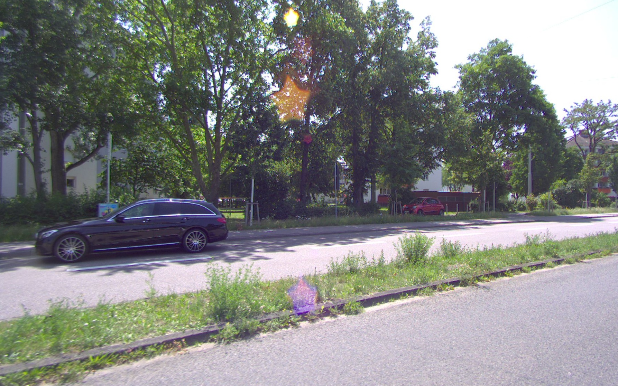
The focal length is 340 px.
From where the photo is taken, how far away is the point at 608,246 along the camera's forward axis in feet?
30.3

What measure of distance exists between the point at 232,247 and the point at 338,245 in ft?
10.0

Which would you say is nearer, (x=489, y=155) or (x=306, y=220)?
(x=306, y=220)

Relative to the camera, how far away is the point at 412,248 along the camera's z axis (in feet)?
23.0

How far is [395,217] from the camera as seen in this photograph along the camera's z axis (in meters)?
20.8

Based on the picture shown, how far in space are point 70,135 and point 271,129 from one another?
29.4 m

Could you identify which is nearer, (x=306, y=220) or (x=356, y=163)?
(x=306, y=220)

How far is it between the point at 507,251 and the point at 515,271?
42.6 inches

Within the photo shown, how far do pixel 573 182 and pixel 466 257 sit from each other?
49.7 m

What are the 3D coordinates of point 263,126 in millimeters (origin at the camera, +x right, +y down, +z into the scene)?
(-2227, -3098, 16556)

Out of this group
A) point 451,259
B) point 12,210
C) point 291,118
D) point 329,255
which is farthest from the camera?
point 291,118

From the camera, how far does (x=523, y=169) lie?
5077 centimetres

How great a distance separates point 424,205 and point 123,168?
1056 inches

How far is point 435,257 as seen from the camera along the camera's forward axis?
22.3 ft

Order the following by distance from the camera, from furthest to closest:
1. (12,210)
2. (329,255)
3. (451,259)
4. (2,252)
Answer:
(12,210), (2,252), (329,255), (451,259)

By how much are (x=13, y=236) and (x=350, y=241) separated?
1106cm

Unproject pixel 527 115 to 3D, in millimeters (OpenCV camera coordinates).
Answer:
(19195, -6553, 29885)

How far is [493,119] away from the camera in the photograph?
30.6 m

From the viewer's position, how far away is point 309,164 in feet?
74.9

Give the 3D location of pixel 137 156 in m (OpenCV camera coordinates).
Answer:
(-16.62, -3.42, 33.06)

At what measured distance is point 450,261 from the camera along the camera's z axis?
22.7 feet

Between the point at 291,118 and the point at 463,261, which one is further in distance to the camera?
the point at 291,118

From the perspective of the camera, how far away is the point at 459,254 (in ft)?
24.3
